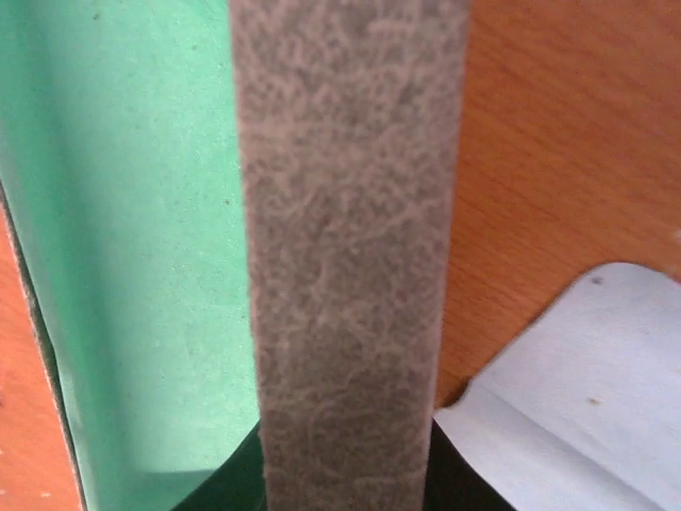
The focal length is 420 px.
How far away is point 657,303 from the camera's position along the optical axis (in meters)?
0.099

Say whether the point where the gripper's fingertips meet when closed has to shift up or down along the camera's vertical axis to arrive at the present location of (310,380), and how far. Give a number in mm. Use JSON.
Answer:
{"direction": "up", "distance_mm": 18}

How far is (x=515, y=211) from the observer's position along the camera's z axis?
10.1cm

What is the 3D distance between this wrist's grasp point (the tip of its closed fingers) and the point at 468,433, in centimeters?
5.3

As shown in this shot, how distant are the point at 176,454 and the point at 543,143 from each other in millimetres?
148

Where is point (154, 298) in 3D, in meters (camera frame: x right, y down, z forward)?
(-0.055, 0.013, 0.122)

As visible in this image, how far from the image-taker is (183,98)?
0.330 ft

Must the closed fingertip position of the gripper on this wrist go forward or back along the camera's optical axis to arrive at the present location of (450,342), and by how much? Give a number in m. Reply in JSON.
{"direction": "forward", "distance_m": 0.022}

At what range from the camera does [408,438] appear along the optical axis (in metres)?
0.051

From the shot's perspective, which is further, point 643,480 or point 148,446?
point 148,446

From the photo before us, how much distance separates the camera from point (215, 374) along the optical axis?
0.426ft

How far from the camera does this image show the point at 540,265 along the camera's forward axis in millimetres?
104

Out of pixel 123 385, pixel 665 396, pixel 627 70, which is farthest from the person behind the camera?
pixel 123 385

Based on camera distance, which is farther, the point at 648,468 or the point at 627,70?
the point at 648,468

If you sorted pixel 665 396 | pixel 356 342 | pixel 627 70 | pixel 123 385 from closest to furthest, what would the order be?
pixel 356 342, pixel 627 70, pixel 665 396, pixel 123 385

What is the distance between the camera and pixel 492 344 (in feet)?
0.376

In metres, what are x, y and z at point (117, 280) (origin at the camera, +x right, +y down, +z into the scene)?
(-0.065, 0.008, 0.122)

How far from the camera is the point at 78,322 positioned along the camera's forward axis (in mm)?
129

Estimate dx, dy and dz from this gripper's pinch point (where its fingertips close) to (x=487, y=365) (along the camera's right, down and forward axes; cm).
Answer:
(4.0, -0.1, 2.1)

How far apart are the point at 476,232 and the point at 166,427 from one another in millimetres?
118

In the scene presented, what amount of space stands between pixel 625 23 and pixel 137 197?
0.393ft

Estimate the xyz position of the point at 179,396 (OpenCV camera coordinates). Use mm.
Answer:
(-52, 46, 134)

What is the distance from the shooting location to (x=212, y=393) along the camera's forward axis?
0.133 m

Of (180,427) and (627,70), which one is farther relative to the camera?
(180,427)

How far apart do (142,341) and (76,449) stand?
6.1 cm

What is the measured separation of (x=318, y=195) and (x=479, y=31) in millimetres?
72
